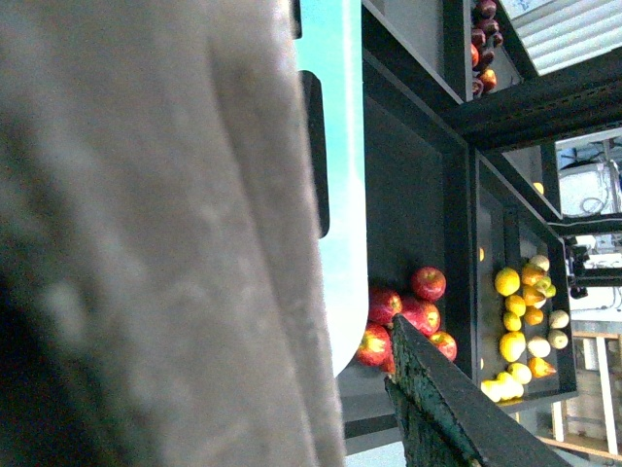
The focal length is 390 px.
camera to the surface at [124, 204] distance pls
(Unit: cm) 6.0 cm
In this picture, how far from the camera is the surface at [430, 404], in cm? 7.4 cm
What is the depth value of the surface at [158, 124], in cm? 6.3 cm
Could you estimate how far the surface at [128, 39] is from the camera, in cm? 6.0 cm
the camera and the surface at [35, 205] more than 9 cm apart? no
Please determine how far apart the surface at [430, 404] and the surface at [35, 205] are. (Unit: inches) 3.0 in
